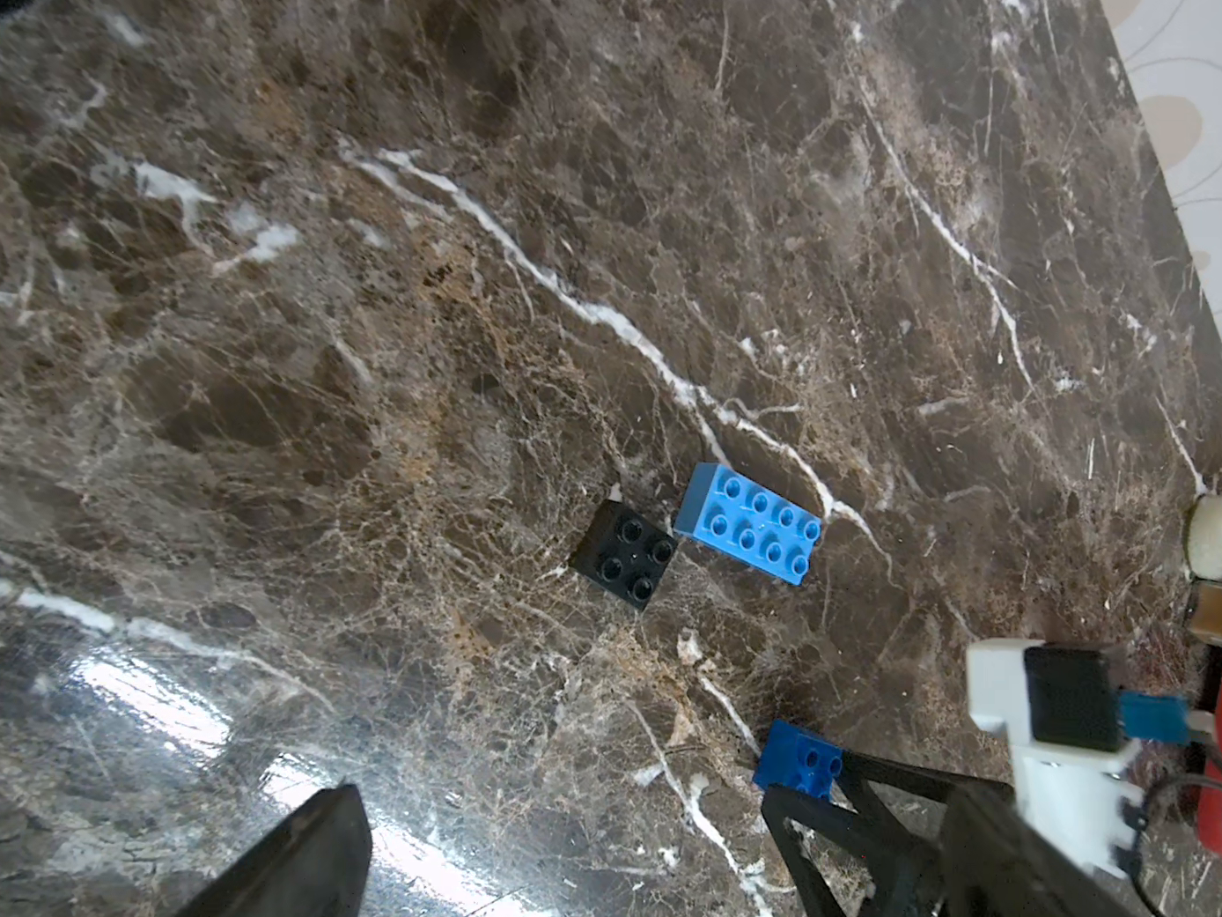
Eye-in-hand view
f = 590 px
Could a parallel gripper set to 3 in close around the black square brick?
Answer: yes
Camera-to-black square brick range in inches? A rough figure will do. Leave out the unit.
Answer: 9
